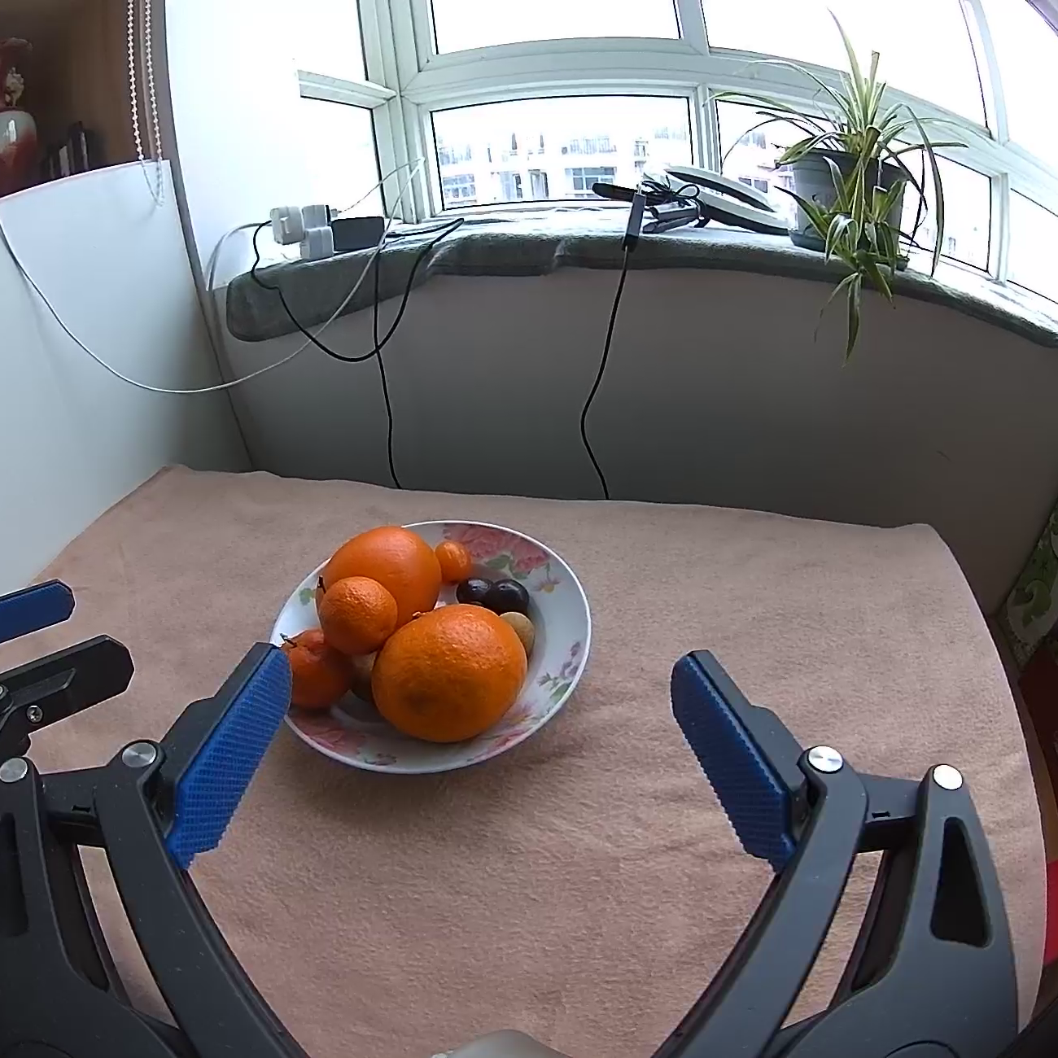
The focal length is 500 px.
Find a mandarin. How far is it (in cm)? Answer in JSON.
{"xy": [357, 615], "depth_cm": 21.2}
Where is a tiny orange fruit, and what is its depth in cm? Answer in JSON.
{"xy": [452, 562], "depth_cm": 30.1}
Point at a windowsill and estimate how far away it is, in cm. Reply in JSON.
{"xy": [540, 237], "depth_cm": 40.8}
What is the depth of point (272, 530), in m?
0.402
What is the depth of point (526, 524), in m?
0.372
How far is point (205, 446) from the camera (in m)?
0.601
